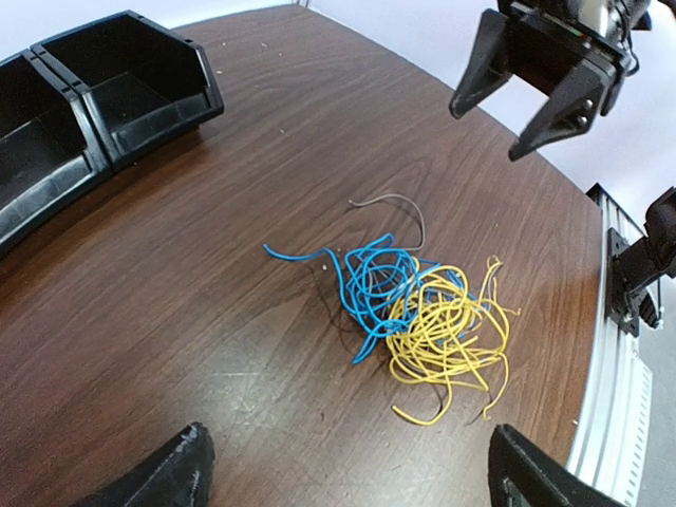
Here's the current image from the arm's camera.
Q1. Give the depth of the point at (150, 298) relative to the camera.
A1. It's about 21.4cm away.

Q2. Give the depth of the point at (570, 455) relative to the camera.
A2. It's about 24.1cm away.

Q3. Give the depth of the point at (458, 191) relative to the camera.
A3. It's about 37.8cm away.

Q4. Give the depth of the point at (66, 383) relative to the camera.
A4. It's about 16.4cm away.

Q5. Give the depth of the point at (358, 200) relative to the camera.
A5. It's about 32.0cm away.

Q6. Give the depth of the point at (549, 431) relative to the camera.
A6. It's about 24.9cm away.

